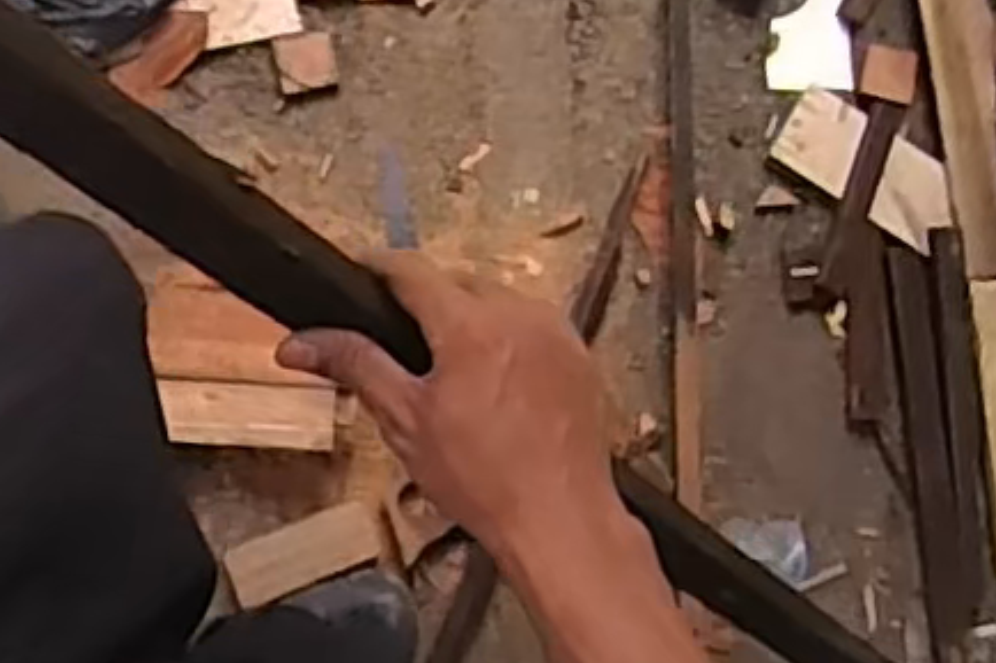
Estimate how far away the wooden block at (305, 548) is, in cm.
134.4
